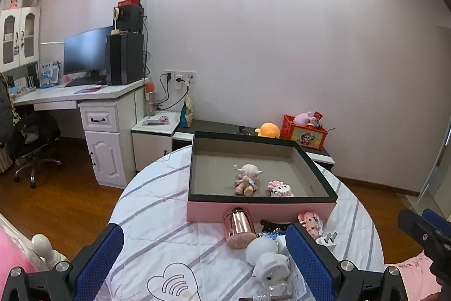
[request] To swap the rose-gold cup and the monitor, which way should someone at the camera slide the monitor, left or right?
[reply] Right.
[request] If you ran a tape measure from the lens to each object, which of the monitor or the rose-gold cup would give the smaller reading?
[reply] The rose-gold cup.
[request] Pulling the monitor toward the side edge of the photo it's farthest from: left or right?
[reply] Right.
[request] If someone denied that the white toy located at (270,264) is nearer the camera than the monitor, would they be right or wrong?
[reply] Wrong.
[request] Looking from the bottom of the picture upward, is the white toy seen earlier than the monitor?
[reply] Yes.
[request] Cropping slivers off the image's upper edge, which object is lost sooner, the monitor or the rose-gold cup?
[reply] The monitor.
